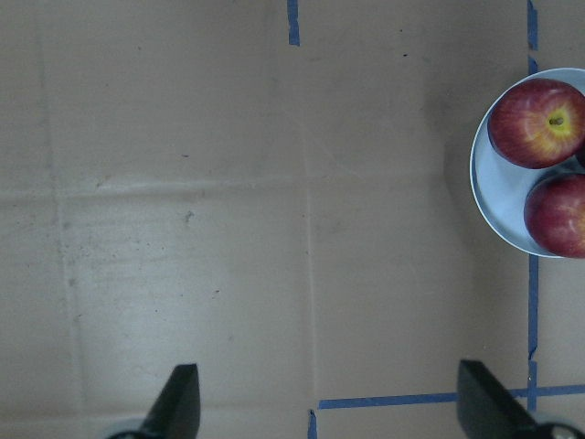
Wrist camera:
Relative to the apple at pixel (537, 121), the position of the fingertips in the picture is lower.
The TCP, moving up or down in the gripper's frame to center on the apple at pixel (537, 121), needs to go 122 mm up.
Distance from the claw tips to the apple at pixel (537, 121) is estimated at 304 mm.
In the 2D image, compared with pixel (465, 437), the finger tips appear higher.
